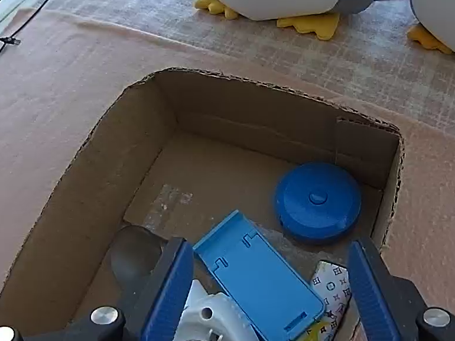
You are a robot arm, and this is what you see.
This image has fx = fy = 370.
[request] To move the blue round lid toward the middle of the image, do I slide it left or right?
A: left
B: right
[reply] A
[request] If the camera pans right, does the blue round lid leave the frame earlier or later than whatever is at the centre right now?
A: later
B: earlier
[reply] A
